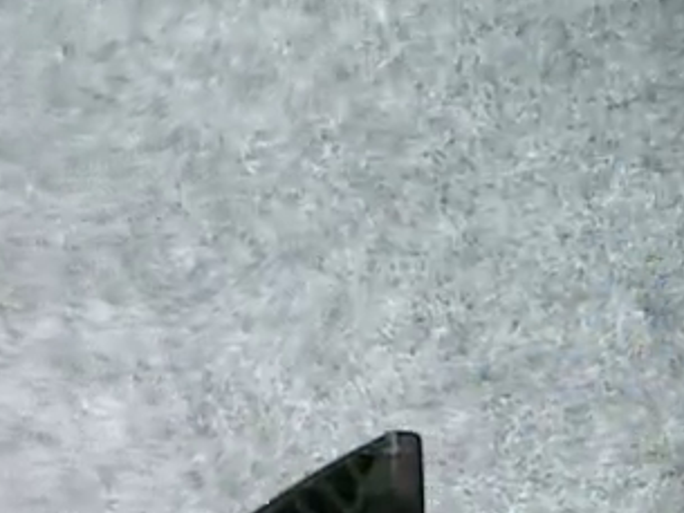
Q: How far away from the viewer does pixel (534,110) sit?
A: 0.188 m
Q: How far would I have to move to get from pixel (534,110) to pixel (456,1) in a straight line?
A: 0.025 m
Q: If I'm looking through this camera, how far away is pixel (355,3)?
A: 0.187 m
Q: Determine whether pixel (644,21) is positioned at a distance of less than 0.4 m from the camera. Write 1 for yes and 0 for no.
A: 1
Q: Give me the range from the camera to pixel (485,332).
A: 0.205 m
